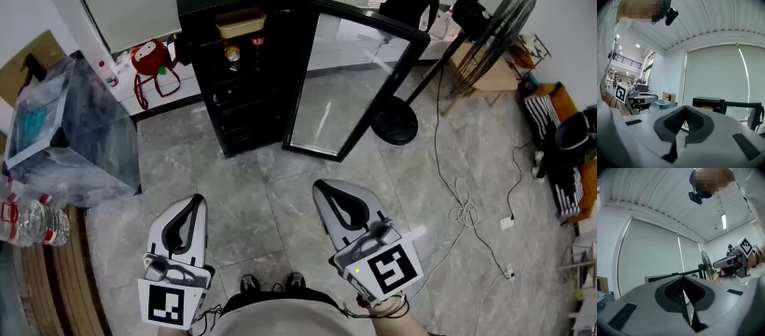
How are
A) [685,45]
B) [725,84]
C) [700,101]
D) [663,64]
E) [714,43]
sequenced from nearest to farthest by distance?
[700,101]
[725,84]
[714,43]
[685,45]
[663,64]

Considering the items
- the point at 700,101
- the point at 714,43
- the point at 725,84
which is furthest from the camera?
the point at 714,43

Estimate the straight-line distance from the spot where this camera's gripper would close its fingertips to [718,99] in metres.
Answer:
0.581

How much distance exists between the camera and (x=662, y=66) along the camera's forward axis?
84.25 inches

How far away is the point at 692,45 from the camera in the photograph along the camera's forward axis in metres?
1.422

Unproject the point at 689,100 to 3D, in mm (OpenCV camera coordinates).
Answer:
(230, 488, 1394)

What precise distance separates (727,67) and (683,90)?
4.703ft

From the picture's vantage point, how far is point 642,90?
5.715 feet

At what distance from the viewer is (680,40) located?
1.579 m

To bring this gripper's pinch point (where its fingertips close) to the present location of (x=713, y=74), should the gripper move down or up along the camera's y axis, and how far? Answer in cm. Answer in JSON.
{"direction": "up", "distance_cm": 29.4}

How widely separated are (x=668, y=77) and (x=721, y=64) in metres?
1.722

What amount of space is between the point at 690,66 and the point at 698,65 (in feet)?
0.858

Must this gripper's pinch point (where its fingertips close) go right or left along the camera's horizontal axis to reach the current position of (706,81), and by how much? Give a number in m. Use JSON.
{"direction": "right", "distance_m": 0.670}

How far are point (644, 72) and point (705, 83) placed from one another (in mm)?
6054

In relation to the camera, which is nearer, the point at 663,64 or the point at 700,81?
the point at 700,81

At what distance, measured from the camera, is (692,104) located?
132.4 cm

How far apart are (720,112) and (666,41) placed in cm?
268.1

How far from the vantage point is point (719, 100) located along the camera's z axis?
17.83 inches

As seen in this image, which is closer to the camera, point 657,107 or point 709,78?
point 657,107

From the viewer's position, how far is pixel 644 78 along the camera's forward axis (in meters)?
4.370

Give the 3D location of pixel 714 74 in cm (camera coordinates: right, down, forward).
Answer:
(85.2, -25.2, 110.2)

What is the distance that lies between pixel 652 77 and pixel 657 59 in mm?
1113

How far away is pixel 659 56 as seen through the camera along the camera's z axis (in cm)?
261.4

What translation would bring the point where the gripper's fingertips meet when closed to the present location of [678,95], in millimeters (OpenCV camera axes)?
(-84, 254, 1245)

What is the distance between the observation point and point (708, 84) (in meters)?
1.154

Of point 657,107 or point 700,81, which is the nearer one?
point 657,107

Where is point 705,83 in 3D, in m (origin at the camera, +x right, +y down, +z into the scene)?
(0.650, -0.002, 1.199)
